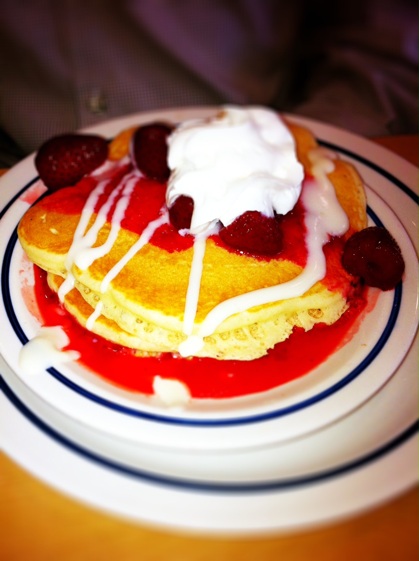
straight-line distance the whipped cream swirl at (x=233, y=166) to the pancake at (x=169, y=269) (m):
0.048
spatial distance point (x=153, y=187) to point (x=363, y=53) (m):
0.195
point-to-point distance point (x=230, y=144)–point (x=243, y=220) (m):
0.036
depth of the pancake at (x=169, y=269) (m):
0.290
